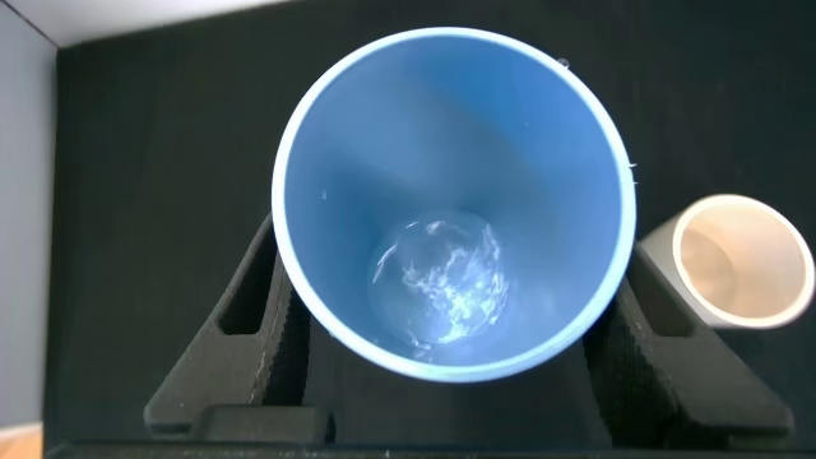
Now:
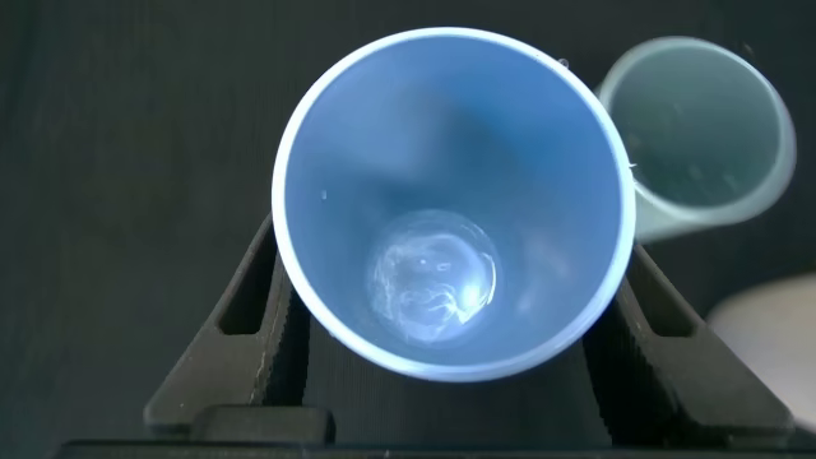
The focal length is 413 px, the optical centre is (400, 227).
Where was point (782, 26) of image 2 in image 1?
[657, 69]
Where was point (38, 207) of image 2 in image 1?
[161, 230]
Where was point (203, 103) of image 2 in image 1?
[263, 154]
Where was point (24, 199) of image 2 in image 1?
[152, 226]
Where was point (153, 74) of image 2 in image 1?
[229, 138]
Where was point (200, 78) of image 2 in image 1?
[260, 138]
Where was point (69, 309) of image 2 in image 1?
[185, 294]
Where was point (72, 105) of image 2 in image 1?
[177, 162]
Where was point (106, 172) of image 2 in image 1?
[203, 204]
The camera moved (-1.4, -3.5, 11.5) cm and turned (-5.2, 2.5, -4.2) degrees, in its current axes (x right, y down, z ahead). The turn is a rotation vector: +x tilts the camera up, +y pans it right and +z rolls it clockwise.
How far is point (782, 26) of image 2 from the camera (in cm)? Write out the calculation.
Same point in image 1: (657, 69)
Lens distortion: small
Corrected for the turn = (657, 69) rotated by (5.2, -2.5, 4.2) degrees = (654, 49)
Shift in x = 654 − 782 = -128 px
Pixels from centre = 654 − 400 = 254 px
Depth = (focal length × move right − pixels from centre × move ahead) ÷ shift = (413 × (-1.4) − 254 × 11.5) ÷ (-128) = (-578.2 − 2921) ÷ (-128) = -3499.2 ÷ (-128) = 27.3 cm
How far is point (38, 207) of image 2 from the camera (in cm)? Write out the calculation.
Same point in image 1: (161, 230)
Lens distortion: small
Corrected for the turn = (161, 230) rotated by (5.2, -2.5, 4.2) degrees = (137, 173)
Shift in x = 137 − 38 = 99 px
Pixels from centre = 137 − 400 = -263 px
Depth = (focal length × move right − pixels from centre × move ahead) ÷ shift = (413 × (-1.4) − (-263) × 11.5) ÷ 99 = (-578.2 − (-3024.5)) ÷ 99 = 2446.3 ÷ 99 = 24.7 cm
